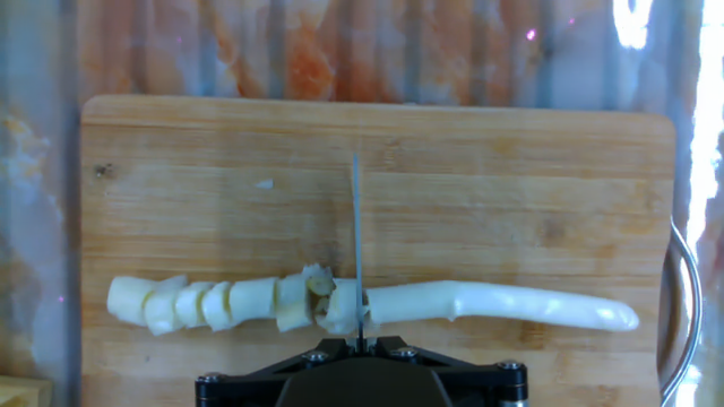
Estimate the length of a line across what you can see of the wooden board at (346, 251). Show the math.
Actual size: about 33.2 cm
Endpoints: (83, 251), (663, 251)
Size in the image = 663 - 83 = 580 px
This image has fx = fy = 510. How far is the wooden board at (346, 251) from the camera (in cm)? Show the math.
Depth = focal length * actual size / size in the image = 510 * 33.2 / 580 = 29.2 cm
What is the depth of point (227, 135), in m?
0.29
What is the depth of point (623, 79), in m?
0.31
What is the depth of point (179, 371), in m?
0.29
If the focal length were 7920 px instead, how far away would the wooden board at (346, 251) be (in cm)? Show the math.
Depth = focal length * actual size / size in the image = 7920 * 33.2 / 580 = 453.4 cm
